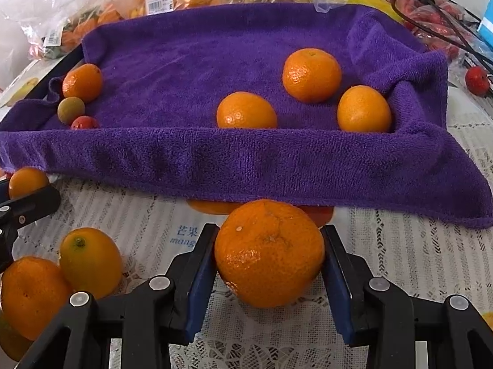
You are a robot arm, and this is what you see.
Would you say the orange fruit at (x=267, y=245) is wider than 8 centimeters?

No

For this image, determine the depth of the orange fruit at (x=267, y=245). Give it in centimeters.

8.8 centimeters or so.

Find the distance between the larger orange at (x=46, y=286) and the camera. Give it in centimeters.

It's 8.2 centimeters away.

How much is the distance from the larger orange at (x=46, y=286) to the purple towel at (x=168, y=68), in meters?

It's about 0.208 meters.

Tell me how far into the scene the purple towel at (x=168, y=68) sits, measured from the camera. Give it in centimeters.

About 23.4 centimeters.

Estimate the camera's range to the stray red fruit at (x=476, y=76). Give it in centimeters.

Depth: 19.4 centimeters.

